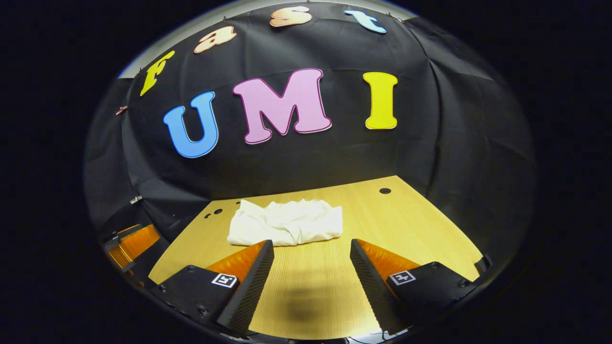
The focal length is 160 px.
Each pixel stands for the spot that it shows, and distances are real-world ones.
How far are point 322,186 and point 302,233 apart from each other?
372 mm

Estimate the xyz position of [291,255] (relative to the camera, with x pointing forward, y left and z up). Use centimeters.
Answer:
(41.3, 4.6, -28.0)

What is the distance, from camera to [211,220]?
0.678 m

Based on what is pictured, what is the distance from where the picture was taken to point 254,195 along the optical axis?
80.7 cm

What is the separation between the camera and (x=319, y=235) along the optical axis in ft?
1.468

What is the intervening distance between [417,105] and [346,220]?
738 mm

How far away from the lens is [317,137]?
638 millimetres

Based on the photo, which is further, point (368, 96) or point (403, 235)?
point (368, 96)

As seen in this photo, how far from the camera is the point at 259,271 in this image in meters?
0.095

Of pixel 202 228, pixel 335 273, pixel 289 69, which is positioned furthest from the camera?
pixel 202 228

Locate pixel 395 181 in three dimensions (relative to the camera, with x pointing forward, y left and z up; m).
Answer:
(0.718, -0.470, -0.036)

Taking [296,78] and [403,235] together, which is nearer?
[403,235]

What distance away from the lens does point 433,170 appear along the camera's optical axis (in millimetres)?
676

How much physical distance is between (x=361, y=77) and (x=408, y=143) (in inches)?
17.81

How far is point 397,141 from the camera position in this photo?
0.666 meters

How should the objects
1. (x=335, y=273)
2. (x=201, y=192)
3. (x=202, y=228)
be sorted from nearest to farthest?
(x=335, y=273) < (x=202, y=228) < (x=201, y=192)

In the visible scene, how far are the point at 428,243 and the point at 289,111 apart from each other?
0.733 meters

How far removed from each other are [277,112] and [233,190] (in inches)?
20.78

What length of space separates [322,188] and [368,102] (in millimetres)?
534

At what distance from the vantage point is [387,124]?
614 millimetres

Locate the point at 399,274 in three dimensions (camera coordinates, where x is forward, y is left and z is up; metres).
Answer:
(0.065, -0.059, -0.072)

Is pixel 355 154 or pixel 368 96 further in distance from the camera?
pixel 355 154

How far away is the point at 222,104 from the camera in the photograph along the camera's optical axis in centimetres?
51.8
